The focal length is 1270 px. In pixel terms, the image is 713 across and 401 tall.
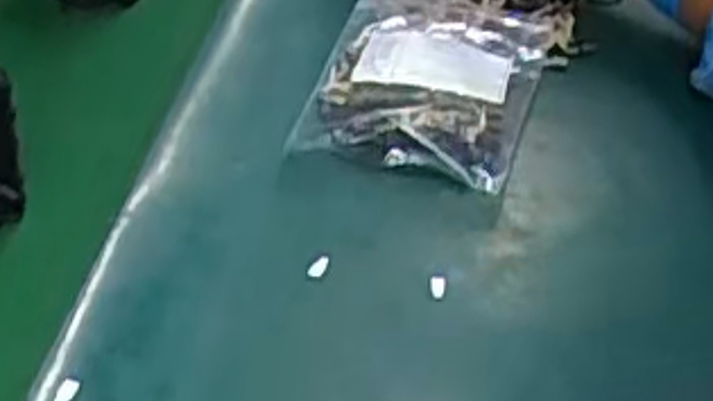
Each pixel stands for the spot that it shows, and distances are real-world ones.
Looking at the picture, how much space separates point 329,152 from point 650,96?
164 millimetres

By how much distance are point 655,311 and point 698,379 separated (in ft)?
0.129

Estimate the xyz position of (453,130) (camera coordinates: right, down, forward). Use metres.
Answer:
(0.041, -0.029, 0.534)

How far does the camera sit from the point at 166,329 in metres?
0.454

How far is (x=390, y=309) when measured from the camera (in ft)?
1.568

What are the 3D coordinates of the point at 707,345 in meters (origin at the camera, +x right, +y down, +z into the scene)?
(0.136, 0.056, 0.483)

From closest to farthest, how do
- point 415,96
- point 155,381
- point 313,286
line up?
1. point 155,381
2. point 313,286
3. point 415,96

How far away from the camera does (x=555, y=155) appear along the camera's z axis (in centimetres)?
54.6

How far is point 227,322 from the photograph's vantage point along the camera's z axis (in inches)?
18.21

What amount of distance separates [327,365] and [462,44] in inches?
8.16

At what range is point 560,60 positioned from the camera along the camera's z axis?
599 mm

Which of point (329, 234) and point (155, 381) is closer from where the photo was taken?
point (155, 381)

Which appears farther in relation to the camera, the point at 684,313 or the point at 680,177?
the point at 680,177

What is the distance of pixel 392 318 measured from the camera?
475mm

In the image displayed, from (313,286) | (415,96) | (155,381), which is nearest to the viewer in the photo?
(155,381)

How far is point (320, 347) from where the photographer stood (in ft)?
1.507

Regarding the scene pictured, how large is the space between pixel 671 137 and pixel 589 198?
63mm

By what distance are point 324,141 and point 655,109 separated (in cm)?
16.1

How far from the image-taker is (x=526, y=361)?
46.6cm

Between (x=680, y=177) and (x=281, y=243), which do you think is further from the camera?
(x=680, y=177)

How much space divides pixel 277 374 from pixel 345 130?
0.429 feet

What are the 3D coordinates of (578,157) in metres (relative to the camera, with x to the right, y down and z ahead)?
(0.097, -0.019, 0.551)

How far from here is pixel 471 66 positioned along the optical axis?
581 millimetres
